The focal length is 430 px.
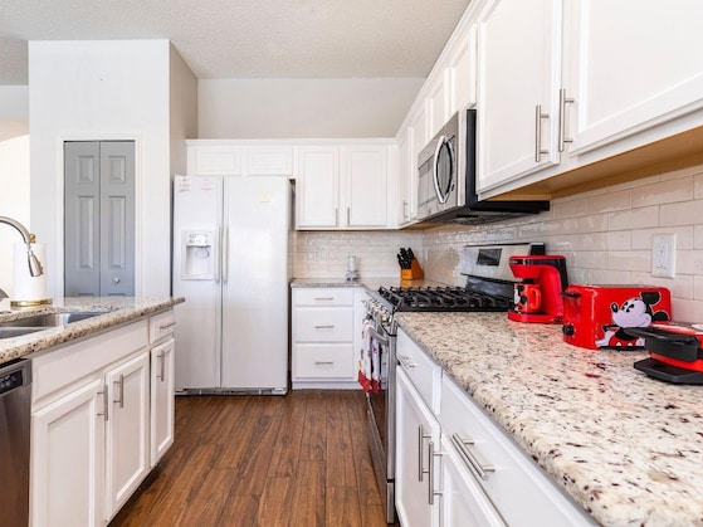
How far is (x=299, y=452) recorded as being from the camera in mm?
2415

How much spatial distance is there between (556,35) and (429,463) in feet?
3.82

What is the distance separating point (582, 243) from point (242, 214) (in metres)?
2.46

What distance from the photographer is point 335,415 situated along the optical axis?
2953 millimetres

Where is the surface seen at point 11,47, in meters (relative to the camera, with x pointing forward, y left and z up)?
(3.37, 2.64, 1.68)

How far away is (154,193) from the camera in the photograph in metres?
3.32

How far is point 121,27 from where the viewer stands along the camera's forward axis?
310 centimetres

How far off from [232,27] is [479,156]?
7.51 feet

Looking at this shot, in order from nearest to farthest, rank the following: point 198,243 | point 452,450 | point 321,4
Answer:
1. point 452,450
2. point 321,4
3. point 198,243

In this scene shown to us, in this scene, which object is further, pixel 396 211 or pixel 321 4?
pixel 396 211

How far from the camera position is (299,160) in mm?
3720

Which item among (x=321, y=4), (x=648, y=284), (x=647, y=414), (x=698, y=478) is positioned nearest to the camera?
(x=698, y=478)

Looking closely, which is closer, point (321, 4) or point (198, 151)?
point (321, 4)

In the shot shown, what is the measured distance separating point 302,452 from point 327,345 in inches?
44.5

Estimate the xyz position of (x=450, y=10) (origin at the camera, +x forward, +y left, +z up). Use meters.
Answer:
(2.86, -0.66, 1.67)

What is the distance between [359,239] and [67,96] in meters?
2.60

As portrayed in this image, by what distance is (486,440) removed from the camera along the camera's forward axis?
78 cm

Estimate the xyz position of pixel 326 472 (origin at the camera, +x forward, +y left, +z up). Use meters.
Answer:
(2.20, 0.13, -1.06)

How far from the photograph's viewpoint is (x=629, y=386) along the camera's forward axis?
31.2 inches

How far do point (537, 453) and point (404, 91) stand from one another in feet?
13.0

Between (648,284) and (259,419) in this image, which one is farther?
(259,419)

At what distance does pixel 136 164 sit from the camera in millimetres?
3304

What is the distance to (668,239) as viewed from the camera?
1175 millimetres
